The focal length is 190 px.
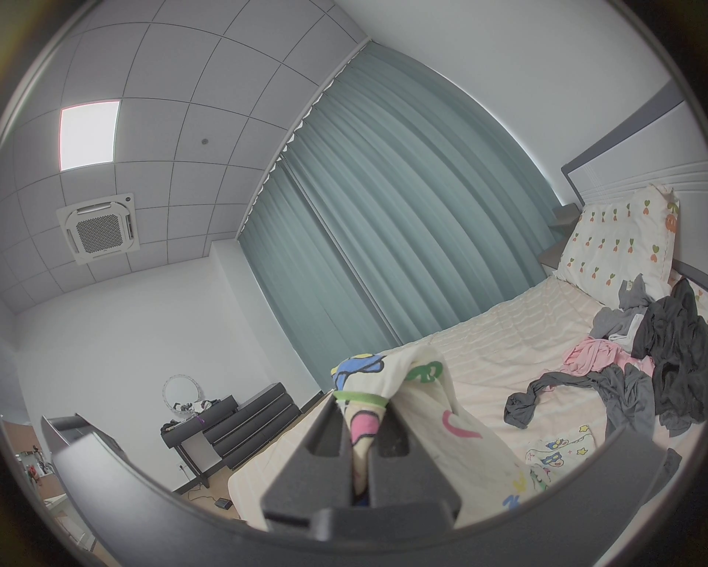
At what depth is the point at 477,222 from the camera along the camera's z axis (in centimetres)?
117.8

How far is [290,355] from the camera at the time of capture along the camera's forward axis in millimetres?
2623

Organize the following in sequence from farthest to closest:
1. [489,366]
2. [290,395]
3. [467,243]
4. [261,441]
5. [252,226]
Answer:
[252,226] > [290,395] > [261,441] > [467,243] > [489,366]

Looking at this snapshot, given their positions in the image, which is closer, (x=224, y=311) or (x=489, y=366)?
(x=489, y=366)

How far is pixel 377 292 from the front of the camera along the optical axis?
5.742 feet

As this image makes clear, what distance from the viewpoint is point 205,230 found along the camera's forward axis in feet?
7.68

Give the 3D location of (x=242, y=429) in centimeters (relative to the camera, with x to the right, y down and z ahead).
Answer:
(-128.0, 168.6, 168.3)

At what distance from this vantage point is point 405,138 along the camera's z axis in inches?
50.09

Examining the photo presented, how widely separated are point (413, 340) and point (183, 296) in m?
3.15

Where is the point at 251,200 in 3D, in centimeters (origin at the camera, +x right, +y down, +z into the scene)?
(-148.7, -121.3, 244.9)

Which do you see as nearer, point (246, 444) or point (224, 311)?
point (246, 444)

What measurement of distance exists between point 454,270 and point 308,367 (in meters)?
2.35

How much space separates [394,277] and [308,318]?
127.2 cm

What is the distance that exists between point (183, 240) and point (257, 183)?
1383 mm

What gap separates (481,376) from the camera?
0.57 meters

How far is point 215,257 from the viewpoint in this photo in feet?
8.63

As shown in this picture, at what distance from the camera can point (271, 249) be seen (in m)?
2.48

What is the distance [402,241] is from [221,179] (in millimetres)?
2194

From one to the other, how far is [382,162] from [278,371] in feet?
8.96

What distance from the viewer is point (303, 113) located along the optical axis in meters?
1.64

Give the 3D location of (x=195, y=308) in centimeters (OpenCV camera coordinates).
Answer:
(-231.4, 36.6, 230.4)

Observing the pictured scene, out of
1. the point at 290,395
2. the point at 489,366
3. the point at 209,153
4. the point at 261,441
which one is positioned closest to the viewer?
the point at 489,366

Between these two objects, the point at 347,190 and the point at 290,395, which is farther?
the point at 290,395
